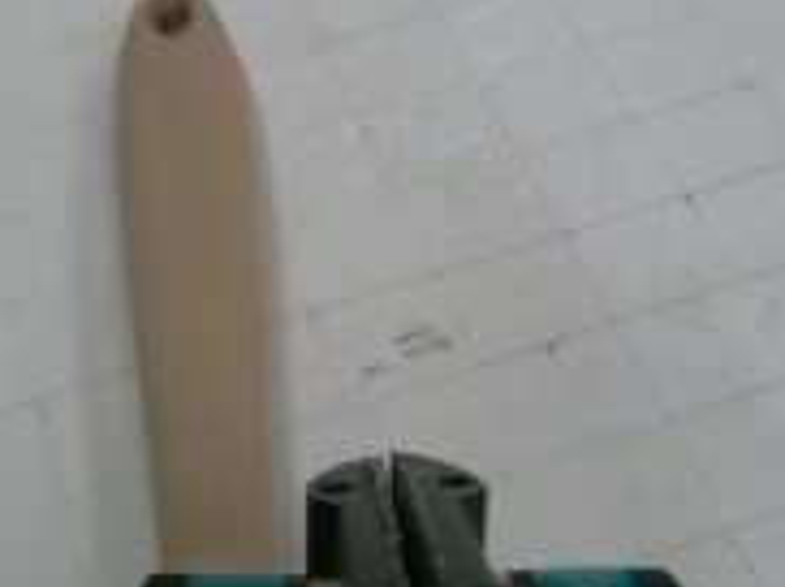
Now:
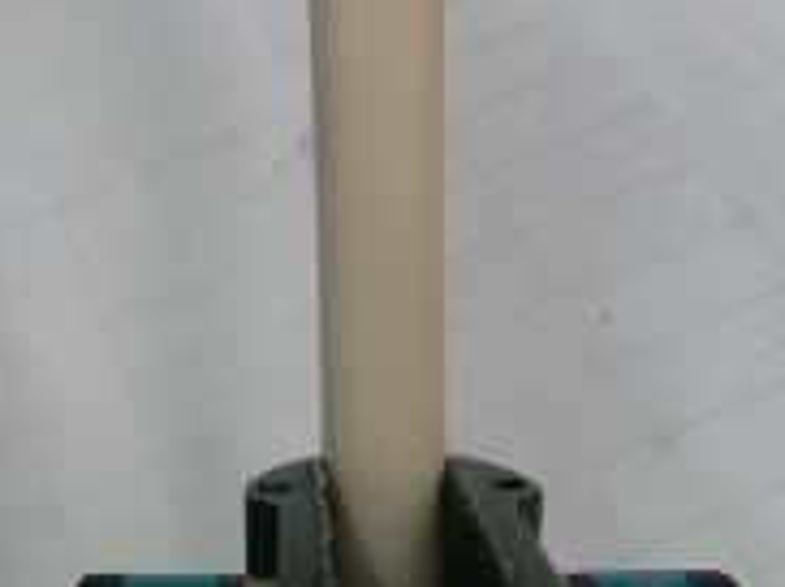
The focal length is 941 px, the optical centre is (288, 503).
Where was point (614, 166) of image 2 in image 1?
out of view
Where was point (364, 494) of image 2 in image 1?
moved
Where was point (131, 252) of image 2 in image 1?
[142, 495]
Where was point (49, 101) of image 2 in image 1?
[40, 224]
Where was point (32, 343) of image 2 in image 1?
out of view
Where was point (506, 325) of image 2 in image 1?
out of view
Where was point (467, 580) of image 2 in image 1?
on the gripper
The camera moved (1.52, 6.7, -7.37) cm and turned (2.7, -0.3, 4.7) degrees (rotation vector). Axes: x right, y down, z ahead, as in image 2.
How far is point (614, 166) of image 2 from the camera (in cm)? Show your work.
Same point in image 1: out of view, so can't triangulate
Depth ≈ 21.7 cm
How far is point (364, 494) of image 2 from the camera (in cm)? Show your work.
Same point in image 1: it moved, so can't triangulate
Depth ≈ 10.9 cm
